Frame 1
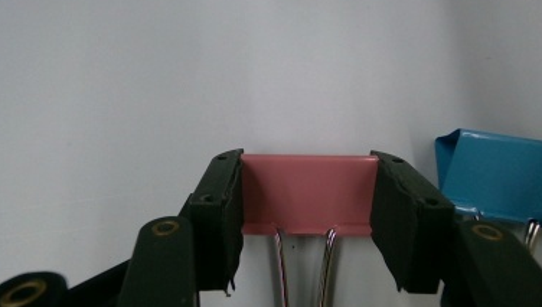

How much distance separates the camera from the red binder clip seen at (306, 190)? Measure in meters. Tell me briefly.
0.084 metres or so.
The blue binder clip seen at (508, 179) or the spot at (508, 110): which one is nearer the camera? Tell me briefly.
Closer: the blue binder clip seen at (508, 179)
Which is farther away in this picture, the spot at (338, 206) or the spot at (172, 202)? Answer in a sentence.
The spot at (172, 202) is further away.
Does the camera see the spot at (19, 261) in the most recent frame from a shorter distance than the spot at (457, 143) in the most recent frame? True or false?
False.
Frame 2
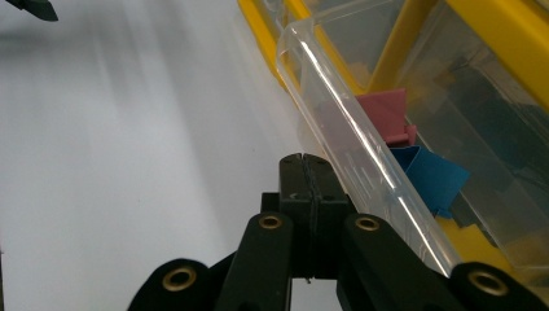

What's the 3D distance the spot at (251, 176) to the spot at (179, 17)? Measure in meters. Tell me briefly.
Straight line: 0.253 metres.
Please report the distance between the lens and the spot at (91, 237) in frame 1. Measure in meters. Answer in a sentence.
Its depth is about 0.114 metres.
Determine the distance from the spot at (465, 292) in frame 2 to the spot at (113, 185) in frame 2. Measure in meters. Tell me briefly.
About 0.308 metres.
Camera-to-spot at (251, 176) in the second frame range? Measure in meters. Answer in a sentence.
The spot at (251, 176) in the second frame sits about 0.288 metres away.
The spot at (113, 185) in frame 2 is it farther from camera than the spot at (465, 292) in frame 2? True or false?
True.
